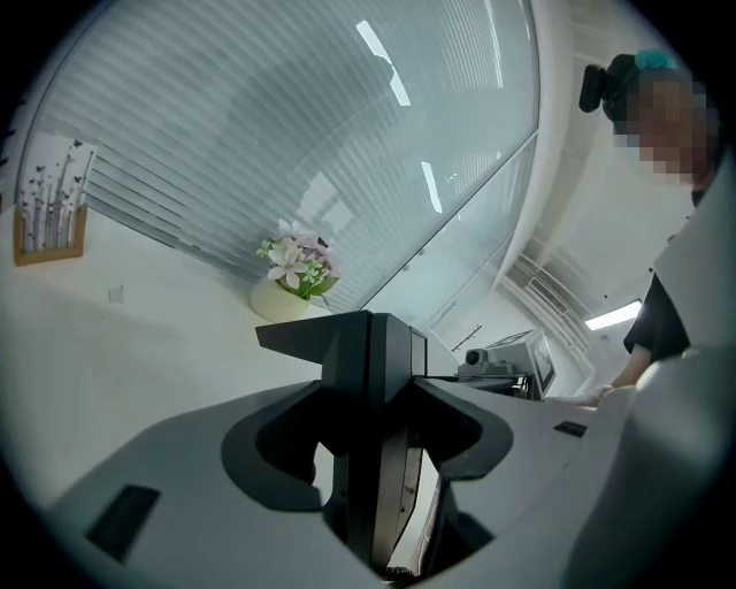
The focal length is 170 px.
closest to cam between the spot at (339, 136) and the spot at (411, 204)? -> spot at (339, 136)
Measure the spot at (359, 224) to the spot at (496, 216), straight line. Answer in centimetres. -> 108.9
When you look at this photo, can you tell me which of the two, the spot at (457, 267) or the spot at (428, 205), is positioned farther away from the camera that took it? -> spot at (457, 267)
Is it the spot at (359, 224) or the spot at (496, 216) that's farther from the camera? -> spot at (496, 216)
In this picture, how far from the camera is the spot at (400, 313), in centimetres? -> 105.1
